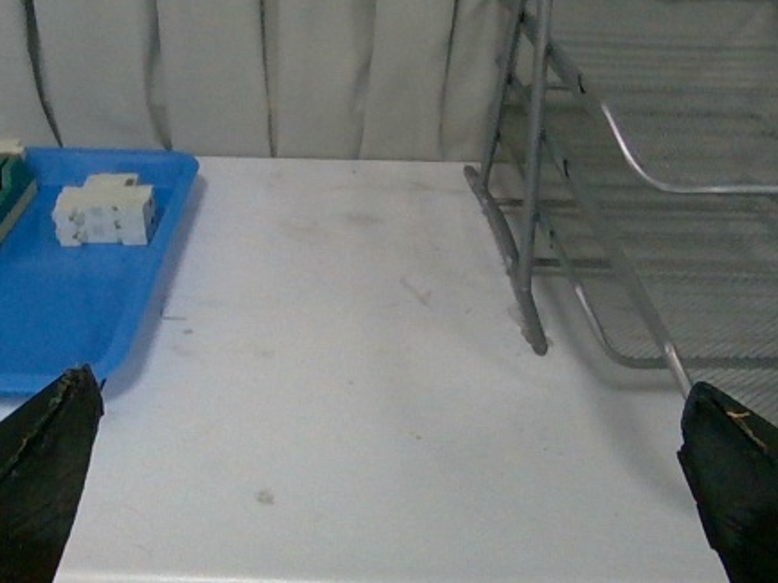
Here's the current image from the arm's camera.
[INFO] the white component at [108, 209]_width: 83 mm
